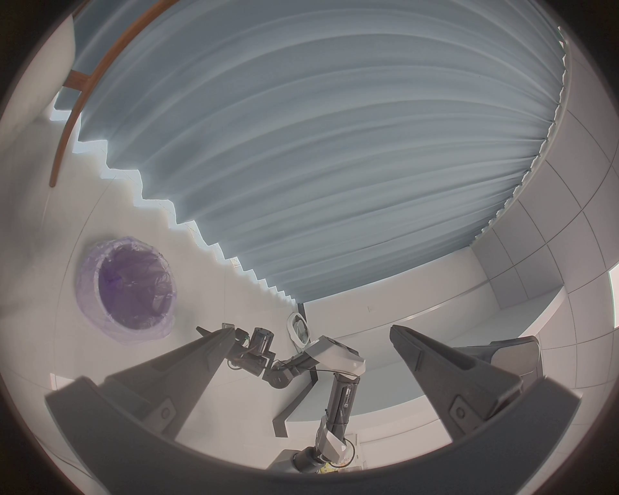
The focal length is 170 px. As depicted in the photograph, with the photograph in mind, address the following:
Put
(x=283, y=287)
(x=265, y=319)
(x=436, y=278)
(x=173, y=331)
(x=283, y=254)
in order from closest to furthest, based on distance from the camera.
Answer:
(x=173, y=331), (x=283, y=254), (x=265, y=319), (x=283, y=287), (x=436, y=278)

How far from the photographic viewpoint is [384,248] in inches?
51.62

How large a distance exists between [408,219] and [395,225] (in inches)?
3.97

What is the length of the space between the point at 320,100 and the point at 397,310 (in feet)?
7.377

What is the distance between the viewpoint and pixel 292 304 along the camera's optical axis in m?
2.137

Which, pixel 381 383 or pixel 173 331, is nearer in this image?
pixel 173 331

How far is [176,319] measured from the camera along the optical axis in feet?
1.813

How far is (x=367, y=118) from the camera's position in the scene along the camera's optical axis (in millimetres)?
505

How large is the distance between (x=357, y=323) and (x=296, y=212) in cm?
179.9

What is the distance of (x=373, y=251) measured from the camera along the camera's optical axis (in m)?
1.317

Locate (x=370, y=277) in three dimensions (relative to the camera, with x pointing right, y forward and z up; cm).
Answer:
(73.7, 192.9, -36.0)

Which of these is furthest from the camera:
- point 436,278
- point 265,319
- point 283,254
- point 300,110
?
point 436,278

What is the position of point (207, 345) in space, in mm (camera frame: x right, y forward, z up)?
(-47, 62, -44)

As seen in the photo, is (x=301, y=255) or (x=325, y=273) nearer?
(x=301, y=255)

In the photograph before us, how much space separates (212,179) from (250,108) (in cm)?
34.4

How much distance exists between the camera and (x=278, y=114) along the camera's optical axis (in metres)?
0.415

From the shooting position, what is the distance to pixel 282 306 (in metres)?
1.778

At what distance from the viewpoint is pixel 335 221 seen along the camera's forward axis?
3.008ft

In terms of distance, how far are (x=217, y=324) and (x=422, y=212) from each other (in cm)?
144.1

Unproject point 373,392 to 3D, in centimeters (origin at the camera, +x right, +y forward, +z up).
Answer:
(56.4, 112.5, -127.6)

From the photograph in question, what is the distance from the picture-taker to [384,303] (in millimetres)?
2005

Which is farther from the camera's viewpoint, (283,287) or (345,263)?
(283,287)

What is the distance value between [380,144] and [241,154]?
0.531 m
